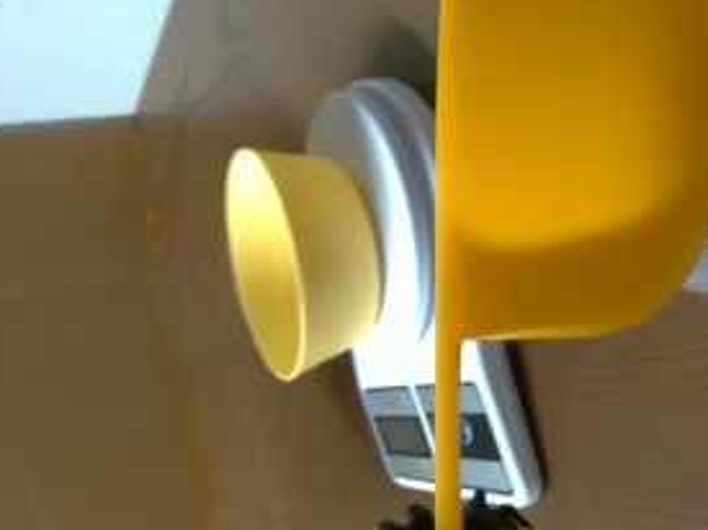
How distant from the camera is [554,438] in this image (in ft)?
1.189

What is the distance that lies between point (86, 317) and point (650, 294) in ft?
3.680

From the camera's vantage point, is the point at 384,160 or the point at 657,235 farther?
the point at 384,160

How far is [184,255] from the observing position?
3.433 ft

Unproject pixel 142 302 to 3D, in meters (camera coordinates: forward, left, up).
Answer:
(1.176, 0.286, -0.052)

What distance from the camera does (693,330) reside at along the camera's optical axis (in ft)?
0.899

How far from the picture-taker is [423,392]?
431mm

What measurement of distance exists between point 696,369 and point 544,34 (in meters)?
0.216

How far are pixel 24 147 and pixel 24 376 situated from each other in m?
0.306

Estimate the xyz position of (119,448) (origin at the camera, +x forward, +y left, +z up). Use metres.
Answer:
(1.136, 0.308, -0.246)

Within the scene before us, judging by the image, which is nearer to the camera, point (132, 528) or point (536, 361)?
point (536, 361)

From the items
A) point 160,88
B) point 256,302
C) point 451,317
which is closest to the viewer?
point 451,317

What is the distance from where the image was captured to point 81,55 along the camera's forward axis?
3.198ft

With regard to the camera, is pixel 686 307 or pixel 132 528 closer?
pixel 686 307

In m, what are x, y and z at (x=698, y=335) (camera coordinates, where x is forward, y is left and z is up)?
(0.273, -0.117, -0.024)

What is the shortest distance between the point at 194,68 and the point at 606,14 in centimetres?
78.1

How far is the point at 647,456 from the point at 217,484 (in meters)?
0.877

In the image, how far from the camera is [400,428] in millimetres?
469

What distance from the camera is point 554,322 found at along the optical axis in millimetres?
97

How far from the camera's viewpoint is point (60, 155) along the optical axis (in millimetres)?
1175

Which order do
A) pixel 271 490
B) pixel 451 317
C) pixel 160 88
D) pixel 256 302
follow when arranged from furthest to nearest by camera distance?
pixel 160 88
pixel 271 490
pixel 256 302
pixel 451 317

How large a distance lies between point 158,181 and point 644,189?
3.455 feet

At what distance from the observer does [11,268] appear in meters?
1.130
